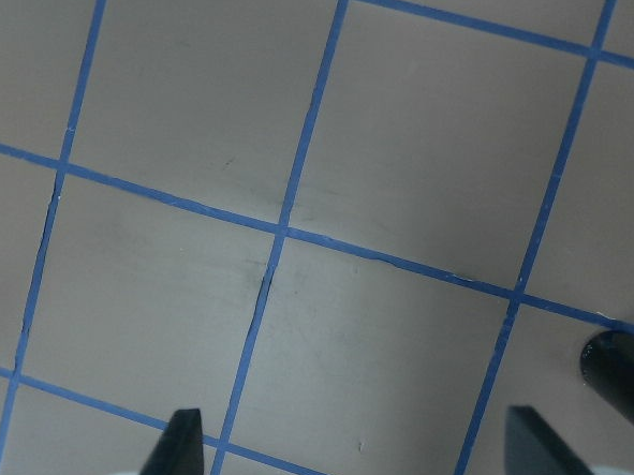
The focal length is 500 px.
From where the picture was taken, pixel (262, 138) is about 19.6 inches away.
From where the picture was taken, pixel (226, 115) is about 19.7 inches away.
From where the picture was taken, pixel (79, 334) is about 20.9 inches away.
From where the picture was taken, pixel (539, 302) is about 19.1 inches away.
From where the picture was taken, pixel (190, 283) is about 20.3 inches away.
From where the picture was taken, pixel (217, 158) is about 19.9 inches away.
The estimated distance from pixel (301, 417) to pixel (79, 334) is 10.0 inches.
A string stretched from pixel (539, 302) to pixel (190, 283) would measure 13.8 inches.
